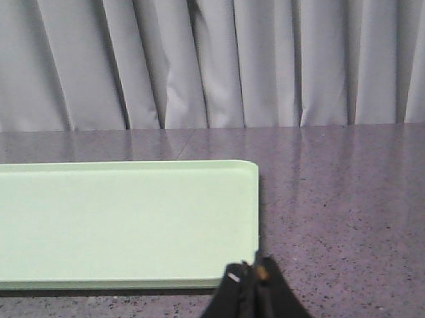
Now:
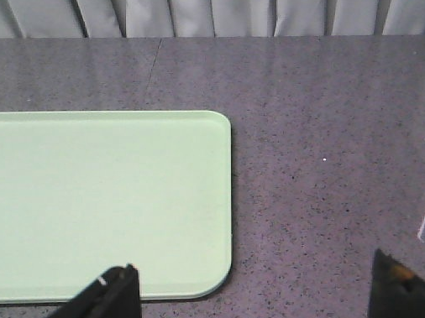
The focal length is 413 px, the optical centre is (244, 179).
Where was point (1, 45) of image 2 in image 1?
[51, 134]
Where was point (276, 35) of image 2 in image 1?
[302, 125]
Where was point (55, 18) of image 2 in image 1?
[102, 112]
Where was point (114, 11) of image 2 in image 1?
[155, 106]
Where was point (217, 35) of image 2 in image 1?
[247, 126]
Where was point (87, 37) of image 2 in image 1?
[129, 128]
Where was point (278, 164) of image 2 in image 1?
[308, 197]
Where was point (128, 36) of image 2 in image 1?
[166, 128]
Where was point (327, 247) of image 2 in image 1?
[368, 254]
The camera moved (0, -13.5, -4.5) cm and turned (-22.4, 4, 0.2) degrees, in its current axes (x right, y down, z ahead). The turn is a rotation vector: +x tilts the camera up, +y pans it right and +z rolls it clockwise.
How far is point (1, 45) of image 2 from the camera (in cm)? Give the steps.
In image 1: (51, 134)
Lens distortion: small
Without the rotation = (51, 134) rotated by (22.4, -4, -0.2) degrees = (-16, -51)
Disparity in y = -51 − 45 = -96 px
Pixels from centre = -51 − 179 = -230 px
Depth = (focal length × move down − pixels from centre × move ahead) / disparity = (413 × (-13.5) − (-230) × (-4.5)) / (-96) = (-5575.5 − 1035) / (-96) = -6610.5 / (-96) = 68.9 cm
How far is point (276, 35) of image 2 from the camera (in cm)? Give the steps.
In image 1: (302, 125)
Lens distortion: small
Without the rotation = (302, 125) rotated by (22.4, -4, -0.2) degrees = (278, -57)
Disparity in y = -57 − 35 = -92 px
Pixels from centre = -57 − 179 = -236 px
Depth = (focal length × move down − pixels from centre × move ahead) / disparity = (413 × (-13.5) − (-236) × (-4.5)) / (-92) = (-5575.5 − 1062) / (-92) = -6637.5 / (-92) = 72.1 cm
